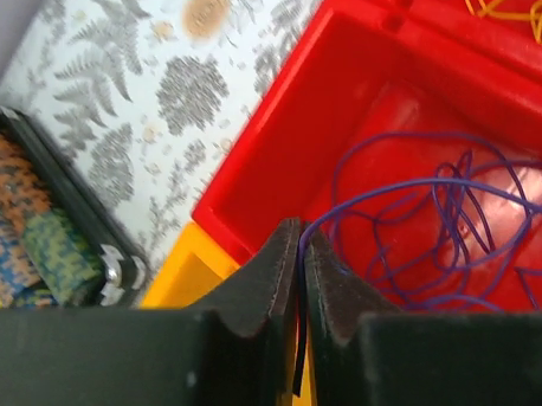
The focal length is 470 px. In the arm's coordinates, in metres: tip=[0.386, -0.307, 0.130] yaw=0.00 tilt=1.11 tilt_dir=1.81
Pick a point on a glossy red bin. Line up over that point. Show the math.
Glossy red bin: pixel (368, 71)
Going straight down, the gripper lands at: (393, 242)
Gap right in the image ≈ -0.001 m
Gap up in the image ≈ 0.083 m
Image right, in the arm's axes = (cos(yaw), sin(yaw)) = (cos(0.00), sin(0.00)) = (1.000, 0.000)
Image up, in the arm's axes = (-sin(yaw), cos(yaw)) = (0.000, 1.000)
Move = gap right · image right + gap up · image up = -0.001 · (1.000, 0.000) + 0.083 · (0.000, 1.000) = (-0.001, 0.083) m
New position = tip + move = (0.386, -0.307) + (-0.001, 0.083) = (0.385, -0.224) m
Distance to move = √((-0.001)² + 0.083²) = 0.083 m
Lined up before the move (within 0.02 m)? 0.083 ≥ 0.02, so no
